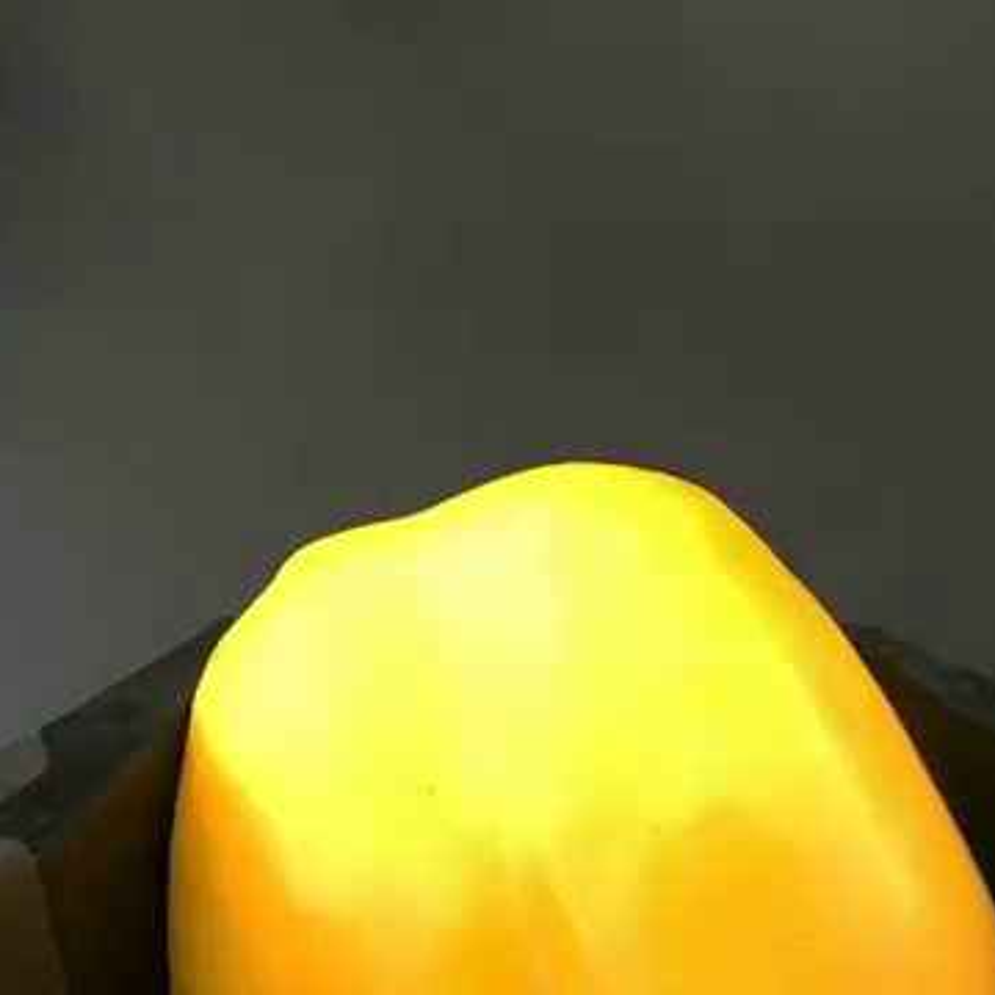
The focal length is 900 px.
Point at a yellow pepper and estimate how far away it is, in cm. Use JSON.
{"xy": [556, 783], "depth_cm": 6.7}
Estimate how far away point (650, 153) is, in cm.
19.6
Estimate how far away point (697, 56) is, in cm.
20.0
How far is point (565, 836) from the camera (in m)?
0.065
